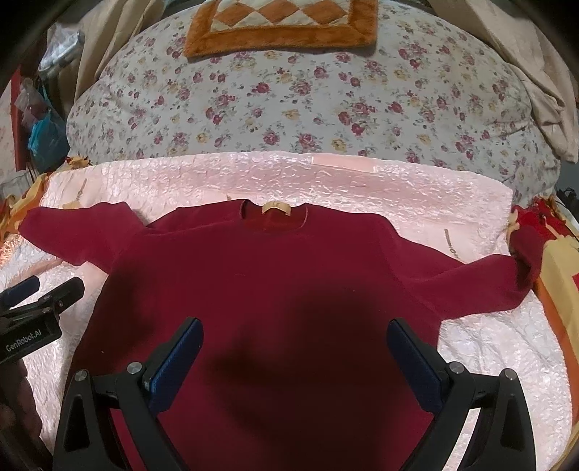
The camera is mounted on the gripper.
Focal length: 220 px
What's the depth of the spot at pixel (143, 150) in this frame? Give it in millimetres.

378 millimetres

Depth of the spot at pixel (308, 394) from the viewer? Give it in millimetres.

147 millimetres

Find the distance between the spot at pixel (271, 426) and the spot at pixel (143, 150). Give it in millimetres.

540 millimetres

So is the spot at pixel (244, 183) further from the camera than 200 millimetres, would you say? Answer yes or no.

yes

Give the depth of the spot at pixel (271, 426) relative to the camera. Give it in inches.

5.0 inches

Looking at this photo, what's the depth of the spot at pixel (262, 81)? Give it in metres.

0.324 metres

